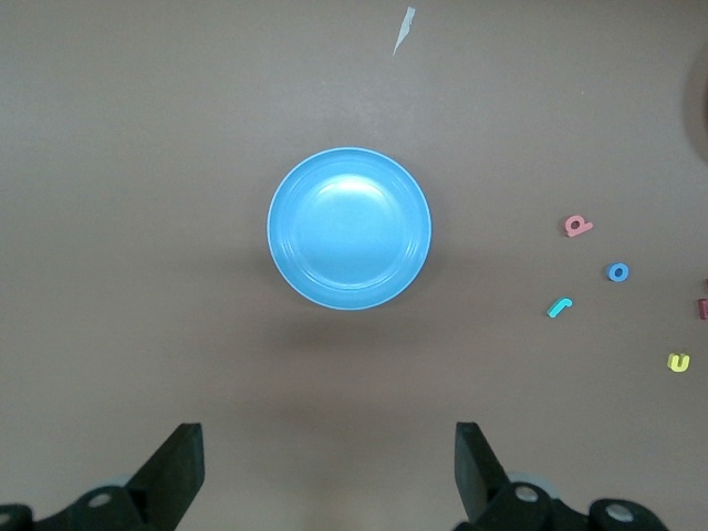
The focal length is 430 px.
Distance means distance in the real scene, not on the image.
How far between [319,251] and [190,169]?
0.617 feet

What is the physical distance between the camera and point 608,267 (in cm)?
55.3

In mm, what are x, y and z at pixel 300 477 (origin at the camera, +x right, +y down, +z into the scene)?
(-83, 300, 618)

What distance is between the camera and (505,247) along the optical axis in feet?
1.801

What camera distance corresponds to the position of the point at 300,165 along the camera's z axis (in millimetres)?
505

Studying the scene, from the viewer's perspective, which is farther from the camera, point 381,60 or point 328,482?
point 328,482

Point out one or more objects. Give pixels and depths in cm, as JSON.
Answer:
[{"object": "blue plate", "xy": [349, 229], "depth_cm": 53.9}]

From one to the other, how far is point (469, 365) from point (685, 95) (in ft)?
1.385

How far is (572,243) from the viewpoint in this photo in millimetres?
548

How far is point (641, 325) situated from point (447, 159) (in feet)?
1.133

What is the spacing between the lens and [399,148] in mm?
524

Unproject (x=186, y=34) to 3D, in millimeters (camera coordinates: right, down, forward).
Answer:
(-200, -276, 498)

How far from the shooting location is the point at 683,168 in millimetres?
528

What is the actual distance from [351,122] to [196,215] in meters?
0.226

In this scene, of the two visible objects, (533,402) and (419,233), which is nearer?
(419,233)

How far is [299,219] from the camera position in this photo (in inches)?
21.03

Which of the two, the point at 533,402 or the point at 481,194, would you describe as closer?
the point at 481,194

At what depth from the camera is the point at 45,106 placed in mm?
514
